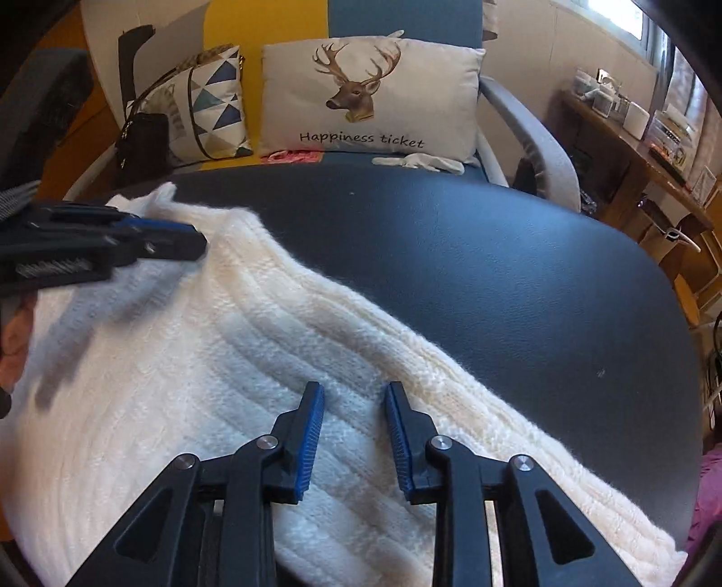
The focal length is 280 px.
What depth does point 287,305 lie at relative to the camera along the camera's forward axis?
160mm

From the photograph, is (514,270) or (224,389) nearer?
(224,389)

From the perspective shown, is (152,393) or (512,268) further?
(512,268)

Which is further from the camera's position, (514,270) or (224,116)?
(224,116)

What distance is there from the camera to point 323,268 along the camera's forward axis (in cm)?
18.7

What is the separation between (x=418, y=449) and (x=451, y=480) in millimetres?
19

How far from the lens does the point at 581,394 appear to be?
0.438ft

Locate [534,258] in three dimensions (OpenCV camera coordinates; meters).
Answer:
(0.142, -0.041, 0.186)

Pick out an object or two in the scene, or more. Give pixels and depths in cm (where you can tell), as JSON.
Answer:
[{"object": "wooden desk", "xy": [632, 136]}, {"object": "pink cloth", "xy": [291, 157]}, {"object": "black bag", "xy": [142, 145], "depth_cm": 47.0}, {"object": "cream knitted sweater", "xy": [190, 370], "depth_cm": 14.0}, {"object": "deer cushion", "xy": [366, 95], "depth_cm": 44.6}, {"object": "triangle-pattern cushion", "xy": [203, 109], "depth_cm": 48.9}]

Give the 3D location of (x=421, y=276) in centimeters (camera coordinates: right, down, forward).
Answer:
(4.5, -2.3, 18.2)

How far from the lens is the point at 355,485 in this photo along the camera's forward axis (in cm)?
11.2

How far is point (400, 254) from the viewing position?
0.192m

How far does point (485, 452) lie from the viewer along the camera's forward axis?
4.64 inches

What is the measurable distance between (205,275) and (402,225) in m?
0.149

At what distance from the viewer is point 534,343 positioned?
0.505 feet

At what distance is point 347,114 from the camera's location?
1.586ft

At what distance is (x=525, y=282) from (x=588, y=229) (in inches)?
5.25

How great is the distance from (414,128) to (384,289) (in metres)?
0.494
